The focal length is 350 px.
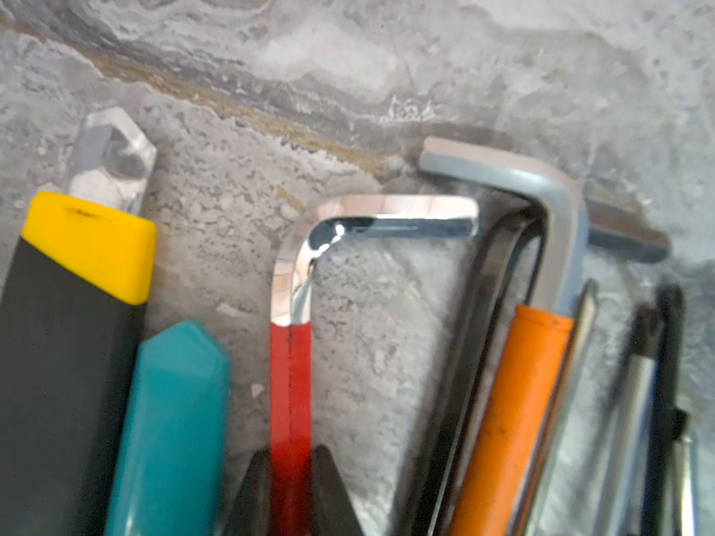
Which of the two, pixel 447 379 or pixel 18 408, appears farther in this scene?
pixel 447 379

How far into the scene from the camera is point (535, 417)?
0.094 metres

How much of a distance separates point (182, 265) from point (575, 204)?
9.6 cm

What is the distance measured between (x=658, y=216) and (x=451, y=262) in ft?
0.193

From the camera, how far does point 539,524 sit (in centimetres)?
11.3

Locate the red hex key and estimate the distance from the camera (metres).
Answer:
[289,374], 0.086 metres

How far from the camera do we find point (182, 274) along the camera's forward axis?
8.8cm

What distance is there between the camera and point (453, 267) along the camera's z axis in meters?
0.103

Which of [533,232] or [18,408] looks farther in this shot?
[533,232]

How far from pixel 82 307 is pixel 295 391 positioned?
53 millimetres

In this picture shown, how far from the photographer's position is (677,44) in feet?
0.372

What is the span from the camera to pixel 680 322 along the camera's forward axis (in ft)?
0.372

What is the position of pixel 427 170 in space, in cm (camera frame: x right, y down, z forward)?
(1.7, -2.4, 9.7)

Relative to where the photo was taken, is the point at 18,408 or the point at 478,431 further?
the point at 478,431

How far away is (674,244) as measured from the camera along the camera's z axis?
11.7 cm

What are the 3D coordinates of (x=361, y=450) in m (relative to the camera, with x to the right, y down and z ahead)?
(0.000, 0.047, 0.101)

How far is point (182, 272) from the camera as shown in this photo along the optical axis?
0.088 m

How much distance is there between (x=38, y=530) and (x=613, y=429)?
15.0 cm
